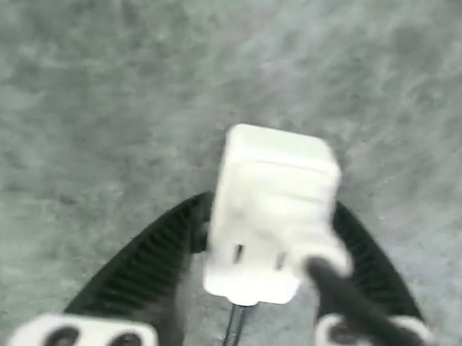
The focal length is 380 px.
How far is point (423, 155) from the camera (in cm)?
11.3
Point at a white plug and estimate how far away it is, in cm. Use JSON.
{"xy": [279, 176], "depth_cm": 9.2}
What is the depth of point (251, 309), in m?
0.14
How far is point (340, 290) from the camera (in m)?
0.07
